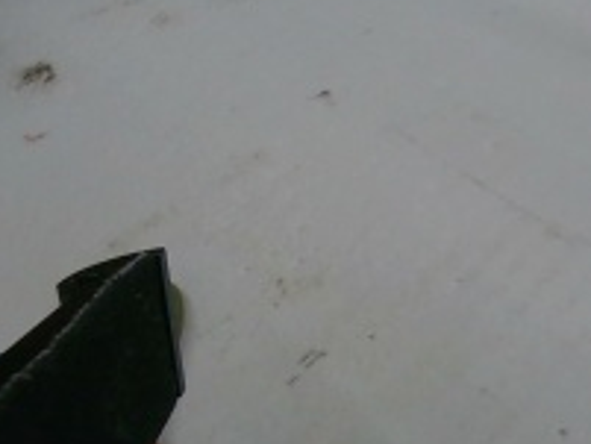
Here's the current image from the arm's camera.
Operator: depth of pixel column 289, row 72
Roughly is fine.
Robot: I'd estimate 13 in.
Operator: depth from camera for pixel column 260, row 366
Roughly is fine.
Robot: Roughly 8 in.
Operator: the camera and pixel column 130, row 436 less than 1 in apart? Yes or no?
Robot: No.
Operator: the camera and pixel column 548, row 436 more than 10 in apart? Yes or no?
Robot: No.
